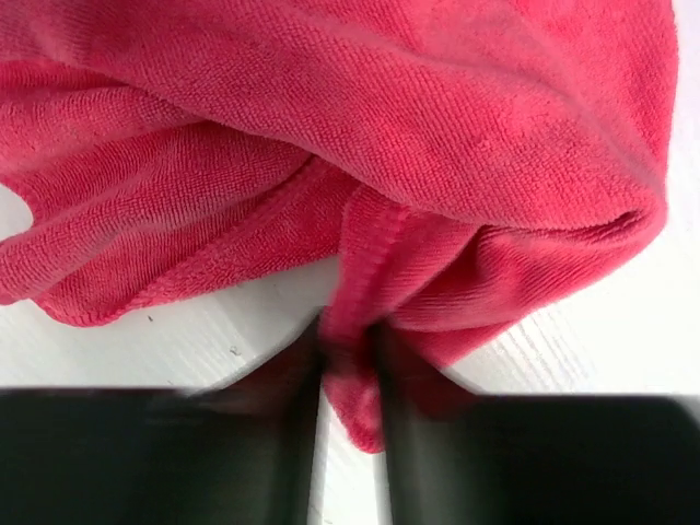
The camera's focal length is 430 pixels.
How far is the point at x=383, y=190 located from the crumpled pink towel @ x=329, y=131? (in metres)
I'd say 0.020 metres.
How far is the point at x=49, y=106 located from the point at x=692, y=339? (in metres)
I'd say 0.252 metres.
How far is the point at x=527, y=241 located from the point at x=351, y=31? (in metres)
I'd say 0.074 metres.
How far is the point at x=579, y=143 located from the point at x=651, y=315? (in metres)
I'd say 0.110 metres.
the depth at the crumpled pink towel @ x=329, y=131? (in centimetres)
Its depth is about 10.5 centimetres.
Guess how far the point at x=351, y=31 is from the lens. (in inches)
4.1 inches.
